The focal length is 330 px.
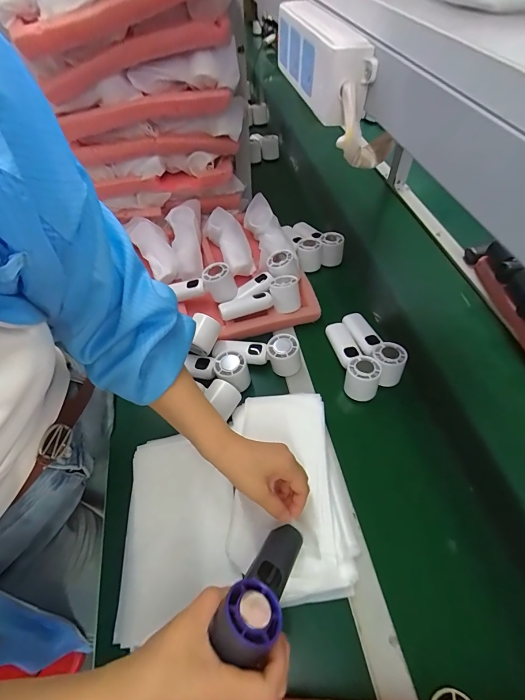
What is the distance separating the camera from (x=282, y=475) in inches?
15.08

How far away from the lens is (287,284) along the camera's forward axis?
0.619m

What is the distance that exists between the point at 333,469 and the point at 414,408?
19.0 cm

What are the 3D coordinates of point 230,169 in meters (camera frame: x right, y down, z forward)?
(-0.069, -0.383, 0.714)

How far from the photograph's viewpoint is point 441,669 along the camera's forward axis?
1.189 feet

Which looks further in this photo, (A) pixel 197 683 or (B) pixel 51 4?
(B) pixel 51 4

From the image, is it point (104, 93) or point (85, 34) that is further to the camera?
point (104, 93)

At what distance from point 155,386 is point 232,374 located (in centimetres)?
17.5

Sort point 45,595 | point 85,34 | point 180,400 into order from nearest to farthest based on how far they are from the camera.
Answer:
point 180,400, point 45,595, point 85,34

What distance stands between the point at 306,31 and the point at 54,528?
0.604 m

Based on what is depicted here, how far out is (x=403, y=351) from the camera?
1.823 feet

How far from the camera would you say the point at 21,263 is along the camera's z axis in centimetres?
20.3

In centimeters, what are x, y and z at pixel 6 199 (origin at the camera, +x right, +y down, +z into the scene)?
(-13.2, -7.8, 17.3)

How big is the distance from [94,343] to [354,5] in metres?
0.369

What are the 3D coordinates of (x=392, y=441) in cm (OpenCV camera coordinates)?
(21.1, 14.8, 54.1)

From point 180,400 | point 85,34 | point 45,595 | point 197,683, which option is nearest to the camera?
point 197,683

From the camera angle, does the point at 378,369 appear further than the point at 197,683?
Yes

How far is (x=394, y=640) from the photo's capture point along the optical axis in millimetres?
377

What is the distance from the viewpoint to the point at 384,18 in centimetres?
22.4

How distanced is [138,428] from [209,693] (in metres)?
0.348

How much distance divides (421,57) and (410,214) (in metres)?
0.755

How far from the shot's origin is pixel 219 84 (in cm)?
59.1

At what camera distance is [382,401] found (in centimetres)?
57.9
